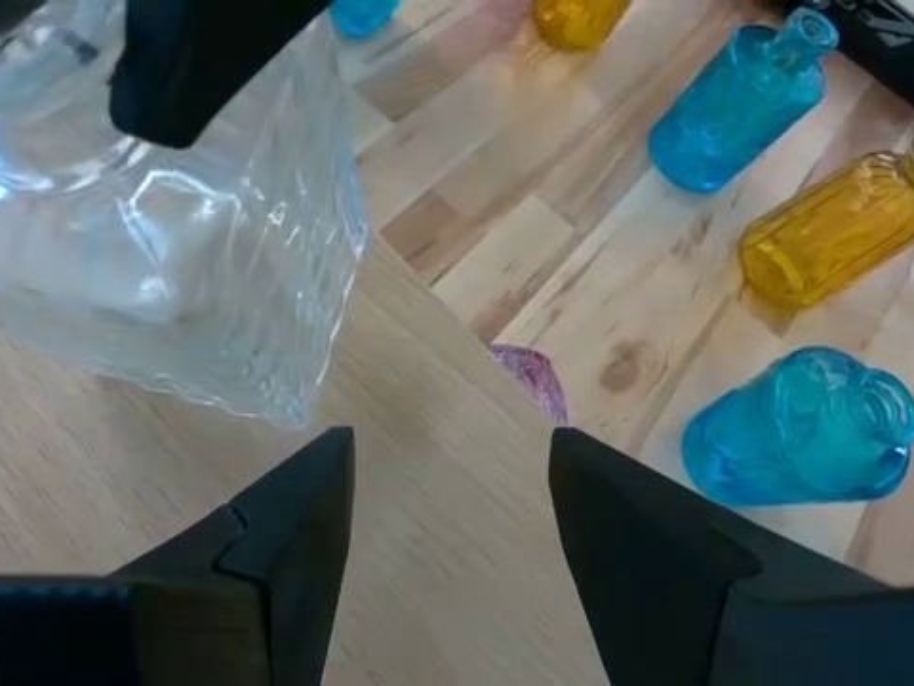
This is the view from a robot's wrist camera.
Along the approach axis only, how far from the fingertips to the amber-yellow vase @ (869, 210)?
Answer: Approximately 23.6 cm
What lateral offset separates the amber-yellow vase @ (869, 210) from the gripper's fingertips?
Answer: Right: 23.7 cm
